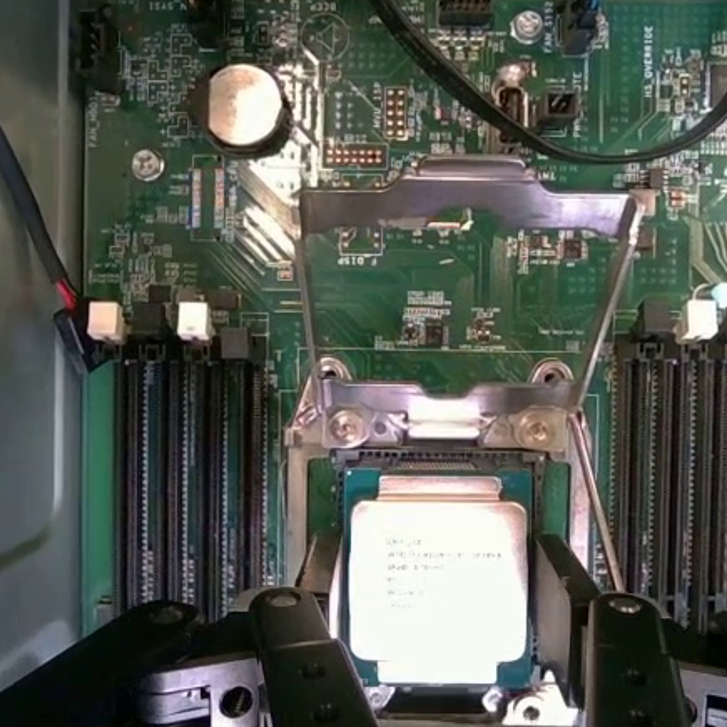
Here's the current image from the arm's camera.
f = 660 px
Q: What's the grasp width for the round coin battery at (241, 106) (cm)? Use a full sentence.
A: A grasp on the round coin battery at (241, 106) requires a jaw opening of about 2.2 cm.
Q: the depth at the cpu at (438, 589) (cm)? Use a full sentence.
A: The camera sees the cpu at (438, 589) at a depth of 13.8 cm.
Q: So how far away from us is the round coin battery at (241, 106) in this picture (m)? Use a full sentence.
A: The round coin battery at (241, 106) appears at a camera distance of 0.160 m.
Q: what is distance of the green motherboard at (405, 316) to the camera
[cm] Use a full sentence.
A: In this image, the depth of the green motherboard at (405, 316) is roughly 16.5 cm.
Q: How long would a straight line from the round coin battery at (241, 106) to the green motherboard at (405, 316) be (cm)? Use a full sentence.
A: Between the round coin battery at (241, 106) and the green motherboard at (405, 316), the distance is 6.5 cm.
